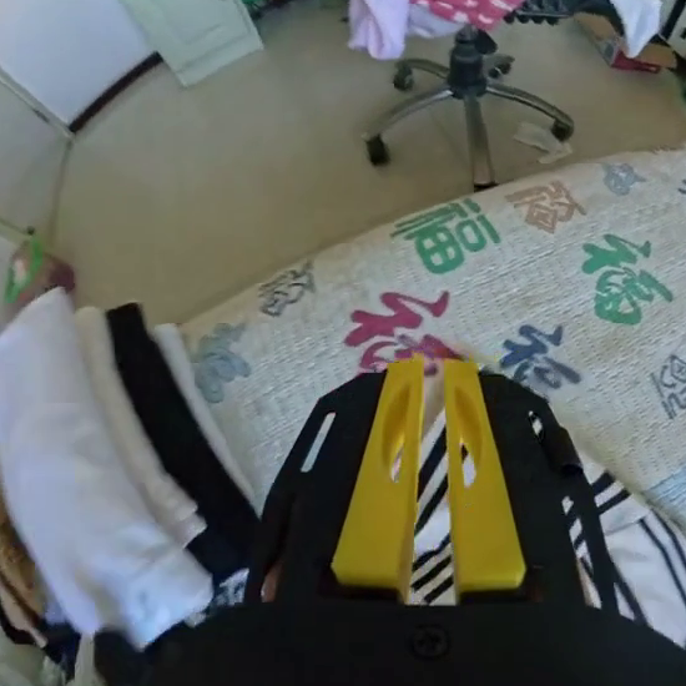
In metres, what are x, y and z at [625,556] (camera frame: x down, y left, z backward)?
(0.174, -0.218, -0.185)

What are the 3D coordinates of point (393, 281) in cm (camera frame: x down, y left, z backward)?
(-5.6, -4.4, -31.3)

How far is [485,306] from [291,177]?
0.834 m

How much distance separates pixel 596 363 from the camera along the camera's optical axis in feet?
0.780

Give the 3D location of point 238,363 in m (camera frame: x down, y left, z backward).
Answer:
(0.018, 0.101, -0.337)

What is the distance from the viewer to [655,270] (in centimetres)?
24.2

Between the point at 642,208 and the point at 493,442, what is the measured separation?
36.8 centimetres

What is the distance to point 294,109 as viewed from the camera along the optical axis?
1039 millimetres

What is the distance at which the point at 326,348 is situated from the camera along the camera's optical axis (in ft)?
1.032

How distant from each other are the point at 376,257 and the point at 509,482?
0.281 metres

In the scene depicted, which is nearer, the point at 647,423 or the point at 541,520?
the point at 541,520

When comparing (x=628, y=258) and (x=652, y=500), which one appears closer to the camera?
(x=652, y=500)

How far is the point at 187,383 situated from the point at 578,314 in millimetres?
352

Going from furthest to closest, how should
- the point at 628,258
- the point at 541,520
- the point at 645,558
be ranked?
the point at 628,258 > the point at 645,558 > the point at 541,520

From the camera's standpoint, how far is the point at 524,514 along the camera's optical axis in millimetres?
59

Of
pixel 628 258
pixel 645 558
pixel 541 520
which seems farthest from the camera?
pixel 628 258

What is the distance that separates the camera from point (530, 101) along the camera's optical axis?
2.296ft

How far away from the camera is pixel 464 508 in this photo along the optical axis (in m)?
0.065

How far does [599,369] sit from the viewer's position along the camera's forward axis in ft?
0.774

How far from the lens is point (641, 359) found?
22.5 cm

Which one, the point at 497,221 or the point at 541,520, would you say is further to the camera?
the point at 497,221

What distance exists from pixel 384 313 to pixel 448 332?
5.8 cm

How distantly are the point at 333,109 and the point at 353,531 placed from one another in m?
1.205
